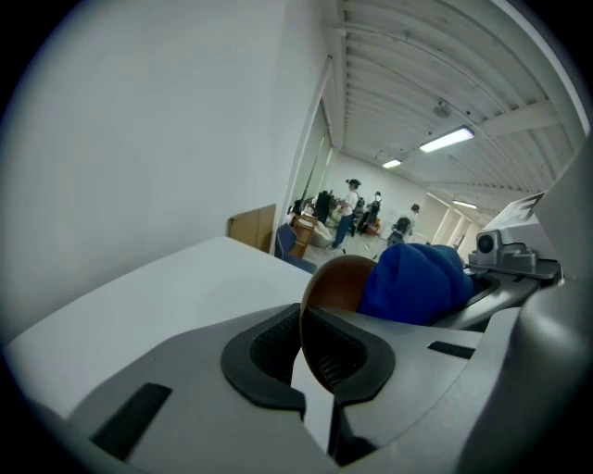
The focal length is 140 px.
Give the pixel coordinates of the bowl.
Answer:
[337,281]

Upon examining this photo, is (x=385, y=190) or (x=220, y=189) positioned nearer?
(x=220, y=189)

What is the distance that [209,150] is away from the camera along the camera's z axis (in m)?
0.436

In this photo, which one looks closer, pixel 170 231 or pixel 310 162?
pixel 170 231

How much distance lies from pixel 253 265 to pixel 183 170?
40.5 centimetres

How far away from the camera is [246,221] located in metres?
0.879

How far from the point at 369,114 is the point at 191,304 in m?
3.408

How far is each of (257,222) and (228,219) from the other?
1.029ft

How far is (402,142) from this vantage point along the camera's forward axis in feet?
7.986

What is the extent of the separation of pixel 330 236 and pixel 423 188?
4.231 meters

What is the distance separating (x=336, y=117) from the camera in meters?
2.271

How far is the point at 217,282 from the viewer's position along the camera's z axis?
0.299 meters

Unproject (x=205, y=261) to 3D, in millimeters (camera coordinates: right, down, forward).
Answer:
(-262, 70, 342)

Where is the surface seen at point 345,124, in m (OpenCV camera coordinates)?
(1.113, -2.747, 2.808)

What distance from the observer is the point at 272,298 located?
31.0 cm

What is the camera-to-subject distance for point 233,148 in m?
0.549

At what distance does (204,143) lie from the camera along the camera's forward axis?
0.396 m

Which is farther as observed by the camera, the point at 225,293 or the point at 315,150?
the point at 315,150
